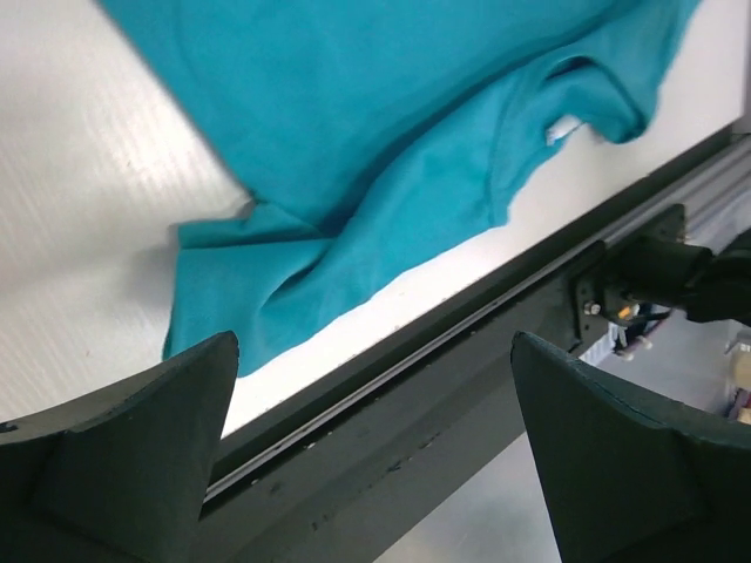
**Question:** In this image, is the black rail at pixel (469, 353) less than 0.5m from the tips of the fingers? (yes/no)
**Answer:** Yes.

